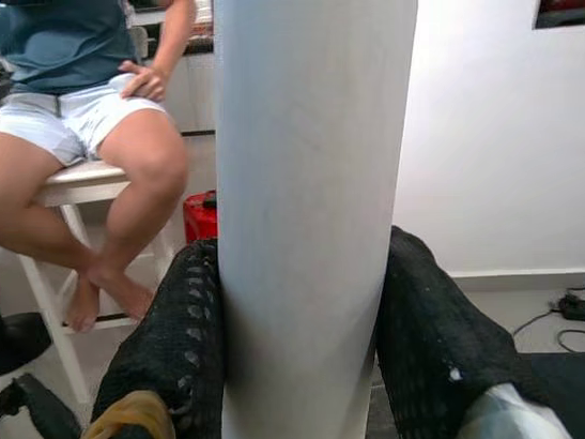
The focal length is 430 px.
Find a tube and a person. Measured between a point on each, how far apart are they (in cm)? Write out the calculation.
Tube: at (309, 213), depth ~ 6.6 cm
Person: at (76, 97), depth ~ 95.8 cm
Offset in the image plane ~ 53.3 cm
Depth offset = 95.8 - 6.6 = 89.2 cm
Distance = sqrt(offset in the image plane**2 + depth offset**2) = sqrt(53.3**2 + 89.2**2) = 103.9 cm
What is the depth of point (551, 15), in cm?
104.6
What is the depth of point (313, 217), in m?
0.066
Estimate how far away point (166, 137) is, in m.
0.910
